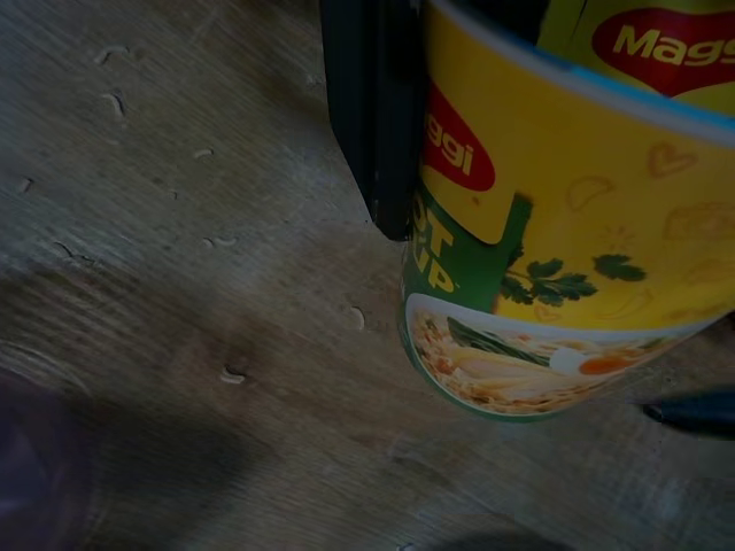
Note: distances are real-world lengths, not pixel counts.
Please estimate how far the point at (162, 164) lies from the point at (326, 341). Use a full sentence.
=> A string stretched from the point at (162, 164) to the point at (326, 341) would measure 8.9 centimetres.
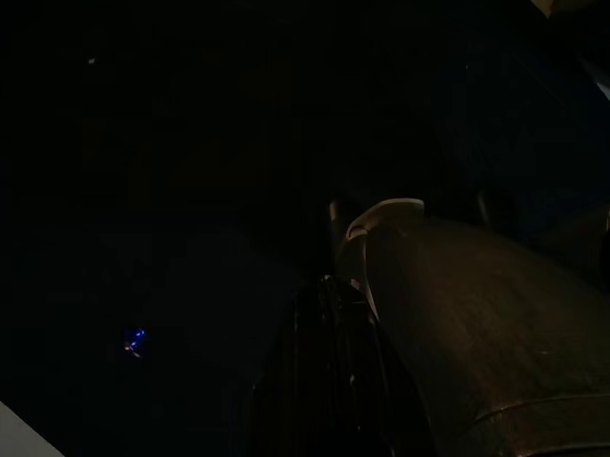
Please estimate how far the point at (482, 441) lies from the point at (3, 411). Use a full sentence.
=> A string stretched from the point at (482, 441) to the point at (3, 411) would measure 78.9 centimetres.
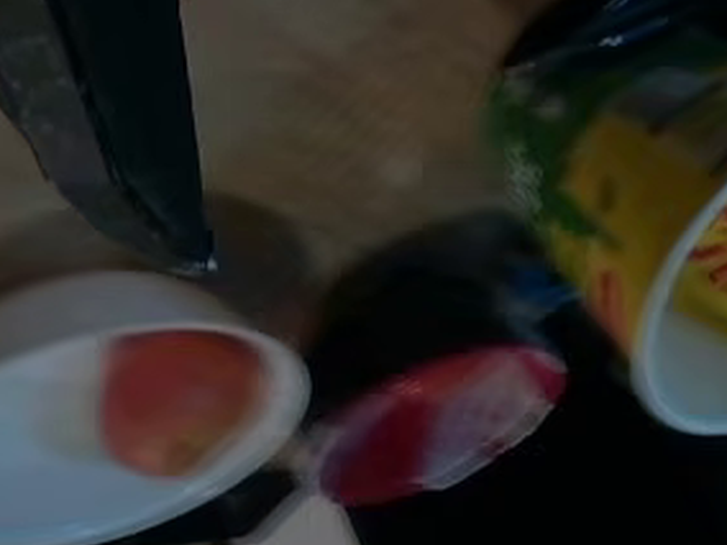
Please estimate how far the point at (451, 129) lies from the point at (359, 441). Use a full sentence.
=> A string stretched from the point at (451, 129) to the point at (359, 441) would measure 14.9 centimetres.
